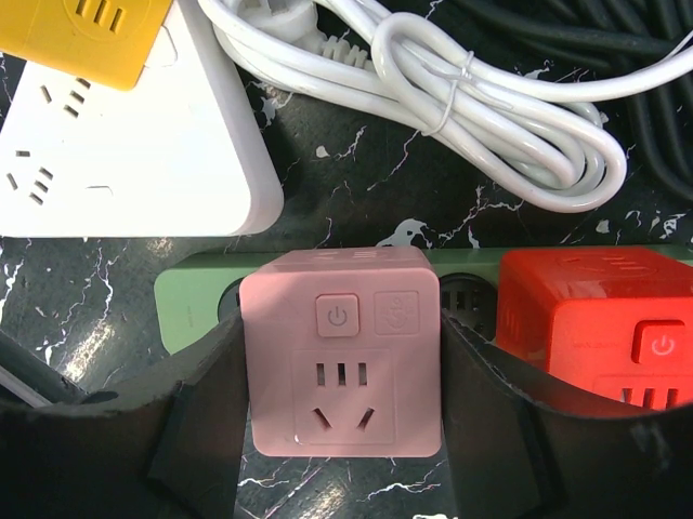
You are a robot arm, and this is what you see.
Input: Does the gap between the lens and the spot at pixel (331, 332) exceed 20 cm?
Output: no
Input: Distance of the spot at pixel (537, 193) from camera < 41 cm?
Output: yes
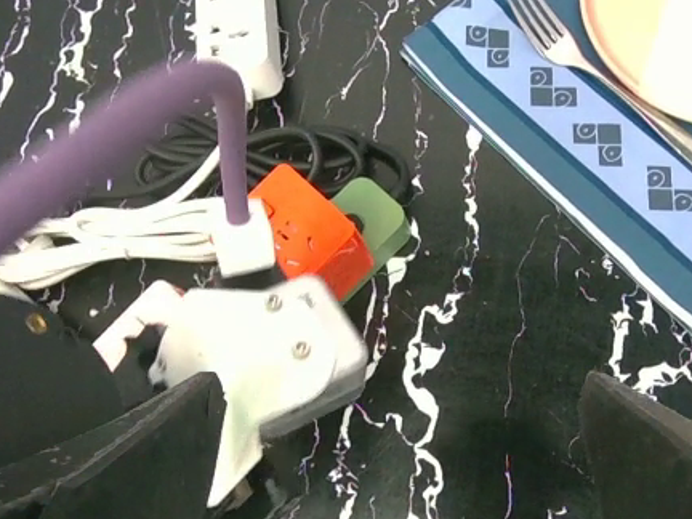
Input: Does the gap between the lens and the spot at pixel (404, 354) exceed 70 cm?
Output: no
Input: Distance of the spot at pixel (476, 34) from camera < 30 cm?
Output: no
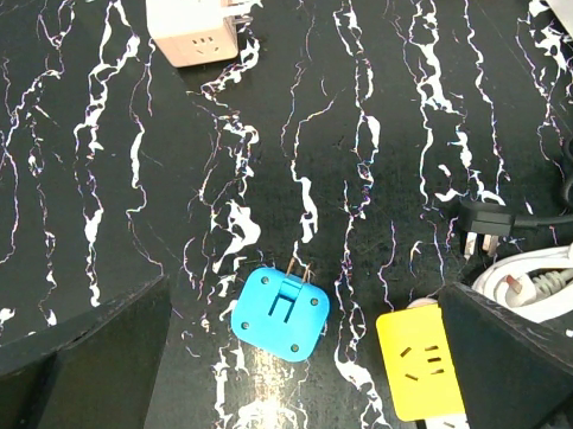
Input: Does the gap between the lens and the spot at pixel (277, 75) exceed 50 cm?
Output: no
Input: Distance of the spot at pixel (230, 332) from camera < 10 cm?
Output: no
